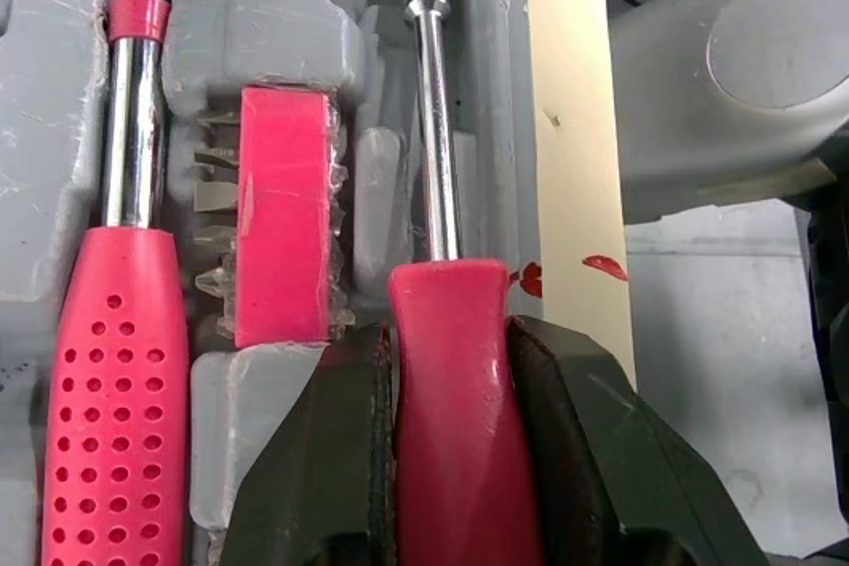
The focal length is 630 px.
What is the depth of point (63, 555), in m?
0.096
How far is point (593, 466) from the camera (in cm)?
6.3
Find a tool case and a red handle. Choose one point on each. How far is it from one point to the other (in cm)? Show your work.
Tool case: at (253, 19), depth ≈ 11.5 cm
Red handle: at (119, 400), depth ≈ 10.0 cm
Gap across the image ≈ 7.0 cm
Depth gap = 11.5 - 10.0 = 1.5 cm
Distance = √(gap across the image² + depth gap²) = √(7.0² + 1.5²) = 7.2 cm
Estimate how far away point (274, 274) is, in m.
0.107
